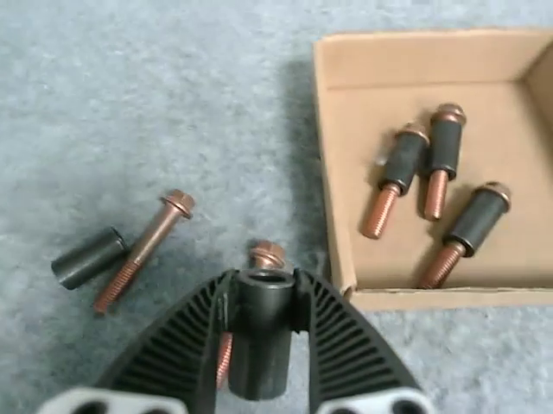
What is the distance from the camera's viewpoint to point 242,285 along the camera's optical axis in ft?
0.365

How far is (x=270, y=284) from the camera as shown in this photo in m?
0.110

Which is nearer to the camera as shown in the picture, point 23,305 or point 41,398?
point 41,398

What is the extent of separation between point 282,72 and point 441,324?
19.0 cm

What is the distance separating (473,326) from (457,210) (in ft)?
0.207

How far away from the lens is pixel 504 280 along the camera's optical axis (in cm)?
20.1

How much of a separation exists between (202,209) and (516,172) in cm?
18.5

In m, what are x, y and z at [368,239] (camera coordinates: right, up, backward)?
(0.044, -0.017, -0.212)

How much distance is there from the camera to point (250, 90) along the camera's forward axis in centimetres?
26.5

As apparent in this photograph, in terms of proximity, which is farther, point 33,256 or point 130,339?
point 33,256

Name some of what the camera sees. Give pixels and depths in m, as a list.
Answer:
- black sleeve (260,336): 0.109 m
- copper bolt (267,254): 0.195 m
- box wall (329,198): 0.188 m

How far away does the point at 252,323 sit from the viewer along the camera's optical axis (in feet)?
0.358

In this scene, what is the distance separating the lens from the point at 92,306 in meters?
0.196

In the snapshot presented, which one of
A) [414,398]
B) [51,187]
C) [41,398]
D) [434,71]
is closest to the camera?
[414,398]

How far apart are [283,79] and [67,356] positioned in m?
0.207

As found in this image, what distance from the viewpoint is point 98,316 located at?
0.638 ft

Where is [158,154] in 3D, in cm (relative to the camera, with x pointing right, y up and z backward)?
(-7.9, 3.2, -24.0)

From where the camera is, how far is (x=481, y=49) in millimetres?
240
